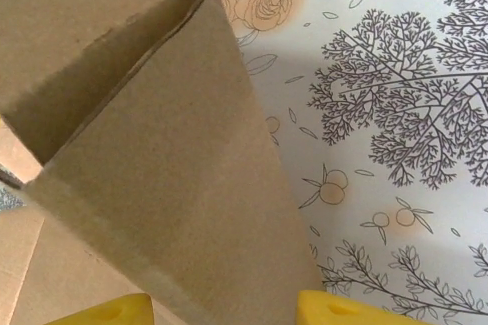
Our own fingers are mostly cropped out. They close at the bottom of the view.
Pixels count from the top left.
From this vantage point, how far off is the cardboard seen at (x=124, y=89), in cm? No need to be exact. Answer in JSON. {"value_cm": 6}
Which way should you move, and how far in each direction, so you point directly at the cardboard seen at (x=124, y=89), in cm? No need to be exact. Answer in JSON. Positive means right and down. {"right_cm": -2, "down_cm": -6}
